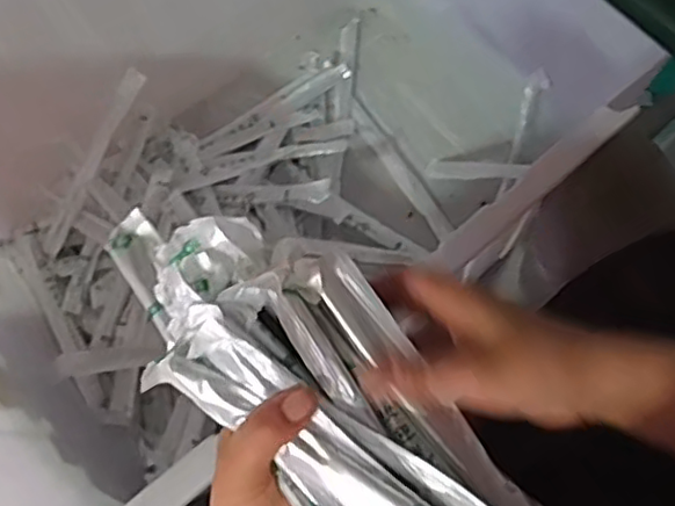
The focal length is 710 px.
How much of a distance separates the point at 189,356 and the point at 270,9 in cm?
72.1

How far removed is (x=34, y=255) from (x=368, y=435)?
0.711m

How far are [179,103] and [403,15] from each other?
328 millimetres

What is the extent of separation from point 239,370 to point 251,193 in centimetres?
58.6

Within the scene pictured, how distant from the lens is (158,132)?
975 mm

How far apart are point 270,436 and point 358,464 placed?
42 mm

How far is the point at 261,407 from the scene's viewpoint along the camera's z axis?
12.56 inches

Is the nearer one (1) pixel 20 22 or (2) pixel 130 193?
(1) pixel 20 22

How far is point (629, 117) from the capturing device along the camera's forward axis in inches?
20.50

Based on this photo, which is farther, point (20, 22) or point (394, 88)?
point (394, 88)

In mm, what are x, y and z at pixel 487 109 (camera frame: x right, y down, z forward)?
(206, -194, 939)

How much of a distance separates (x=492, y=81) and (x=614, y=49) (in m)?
0.242

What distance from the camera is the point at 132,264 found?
41.4 centimetres

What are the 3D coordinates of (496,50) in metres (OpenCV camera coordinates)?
(0.204, -0.256, 0.872)

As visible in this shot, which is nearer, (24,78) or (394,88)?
(24,78)

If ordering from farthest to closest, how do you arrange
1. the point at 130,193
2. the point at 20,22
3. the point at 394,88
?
1. the point at 394,88
2. the point at 130,193
3. the point at 20,22

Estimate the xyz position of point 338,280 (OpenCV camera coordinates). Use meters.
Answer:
(0.002, 0.012, 0.340)

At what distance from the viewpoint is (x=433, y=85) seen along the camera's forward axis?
0.967 metres

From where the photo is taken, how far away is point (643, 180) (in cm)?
52.9

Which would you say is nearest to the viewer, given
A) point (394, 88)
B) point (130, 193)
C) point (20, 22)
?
point (20, 22)

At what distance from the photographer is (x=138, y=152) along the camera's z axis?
94.9cm

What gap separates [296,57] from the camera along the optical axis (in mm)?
1023

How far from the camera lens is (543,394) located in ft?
1.040
